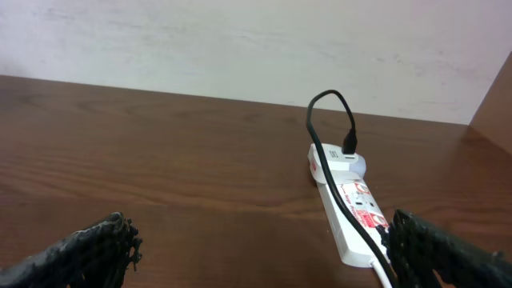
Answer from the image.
1. How far apart are the fingertips and the black plug?
(A) 16.0 cm
(B) 8.7 cm
(C) 4.8 cm
(D) 29.3 cm
(D) 29.3 cm
